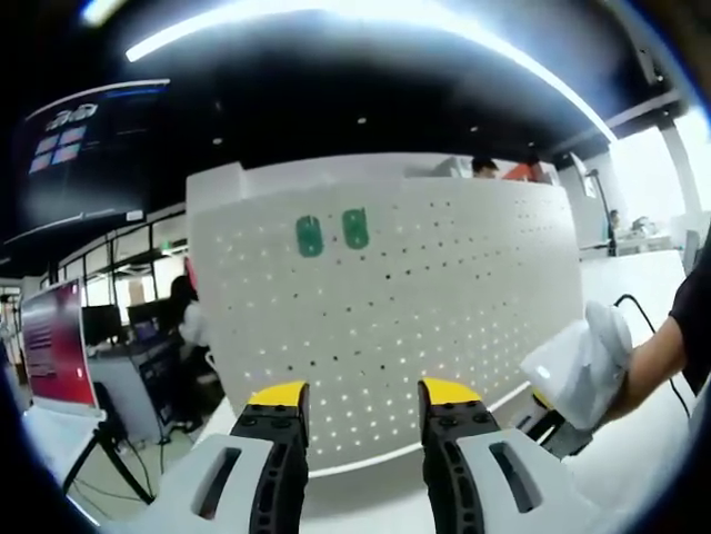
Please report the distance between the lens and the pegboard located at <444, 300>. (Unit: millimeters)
282 mm
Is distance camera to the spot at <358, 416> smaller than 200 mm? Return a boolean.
false
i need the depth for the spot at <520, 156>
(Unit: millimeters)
3210 mm
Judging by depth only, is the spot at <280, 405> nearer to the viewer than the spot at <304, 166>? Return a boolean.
true
